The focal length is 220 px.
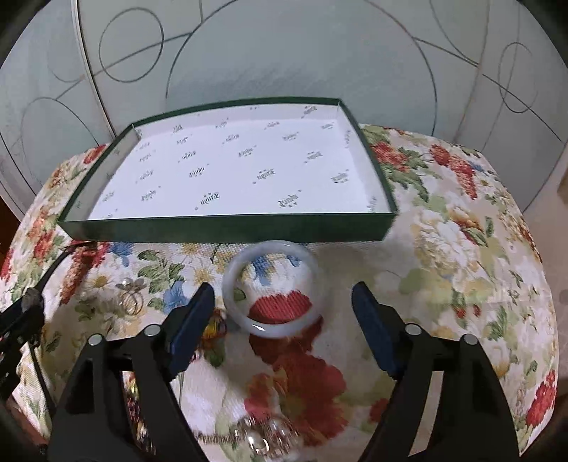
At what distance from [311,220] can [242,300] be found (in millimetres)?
70

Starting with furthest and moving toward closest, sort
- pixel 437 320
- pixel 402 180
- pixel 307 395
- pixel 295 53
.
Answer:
pixel 295 53 → pixel 402 180 → pixel 437 320 → pixel 307 395

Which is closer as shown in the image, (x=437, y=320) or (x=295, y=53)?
(x=437, y=320)

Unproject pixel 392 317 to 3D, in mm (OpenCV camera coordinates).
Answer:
(46, 37, 78)

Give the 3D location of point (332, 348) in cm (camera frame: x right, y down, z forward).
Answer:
(3.0, 7.3, 11.9)

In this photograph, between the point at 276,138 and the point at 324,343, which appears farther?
the point at 276,138

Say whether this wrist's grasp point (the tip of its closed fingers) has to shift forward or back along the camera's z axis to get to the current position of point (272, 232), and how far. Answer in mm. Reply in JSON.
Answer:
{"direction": "forward", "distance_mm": 22}

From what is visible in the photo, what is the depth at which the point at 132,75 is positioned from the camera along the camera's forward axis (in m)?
0.240

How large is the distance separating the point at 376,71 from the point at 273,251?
0.312 m

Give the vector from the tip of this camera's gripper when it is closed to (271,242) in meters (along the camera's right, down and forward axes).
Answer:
(-0.010, -0.027, 0.029)

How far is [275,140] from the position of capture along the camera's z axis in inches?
9.78

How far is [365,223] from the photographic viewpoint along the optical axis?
142mm

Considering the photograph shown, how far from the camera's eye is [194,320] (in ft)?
0.273

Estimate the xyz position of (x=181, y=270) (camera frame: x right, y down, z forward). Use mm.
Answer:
(-79, 31, 152)

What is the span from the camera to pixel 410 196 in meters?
0.195

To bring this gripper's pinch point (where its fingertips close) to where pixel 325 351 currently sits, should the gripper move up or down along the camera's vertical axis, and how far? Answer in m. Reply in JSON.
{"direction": "down", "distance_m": 0.038}

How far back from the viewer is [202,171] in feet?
0.717

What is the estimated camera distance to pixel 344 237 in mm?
159

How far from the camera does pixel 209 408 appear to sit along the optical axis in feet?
0.308

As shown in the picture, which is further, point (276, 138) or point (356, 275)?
point (276, 138)

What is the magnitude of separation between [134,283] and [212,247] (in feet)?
0.247

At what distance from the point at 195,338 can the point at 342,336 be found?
8.8 centimetres

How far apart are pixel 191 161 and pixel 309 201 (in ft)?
0.487

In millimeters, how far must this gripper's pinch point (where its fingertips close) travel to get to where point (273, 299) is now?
16

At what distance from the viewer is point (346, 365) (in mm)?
111

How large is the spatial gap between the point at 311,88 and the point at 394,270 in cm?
28.8

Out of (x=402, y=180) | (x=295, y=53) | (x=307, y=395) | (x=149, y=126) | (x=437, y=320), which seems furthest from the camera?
(x=149, y=126)
